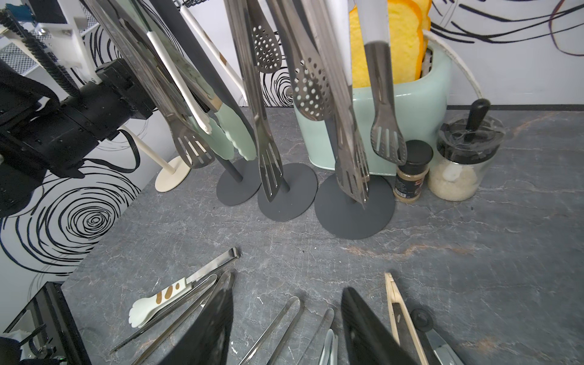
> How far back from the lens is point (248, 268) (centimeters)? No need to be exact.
39
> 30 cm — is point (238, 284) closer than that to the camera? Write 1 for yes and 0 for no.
0
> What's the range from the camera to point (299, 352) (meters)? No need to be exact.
0.28
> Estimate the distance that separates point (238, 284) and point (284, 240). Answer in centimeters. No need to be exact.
11
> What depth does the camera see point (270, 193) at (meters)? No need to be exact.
0.21
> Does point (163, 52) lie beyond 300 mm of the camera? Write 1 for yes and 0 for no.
0
